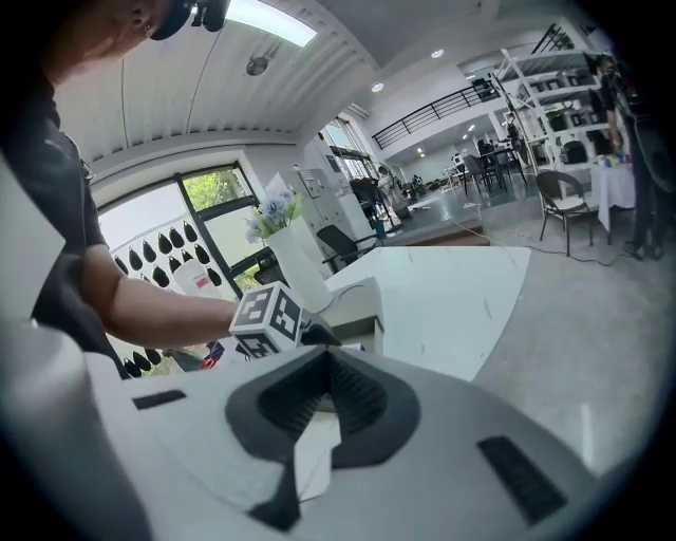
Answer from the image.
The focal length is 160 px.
Measured from the camera, the spot at pixel [350, 201] is 2.60m away.
Of the pair the spot at pixel [223, 273] and the spot at pixel [303, 164], the one farther out is the spot at pixel [303, 164].
The z-distance from the camera to the spot at pixel [193, 291] is 1.12m.
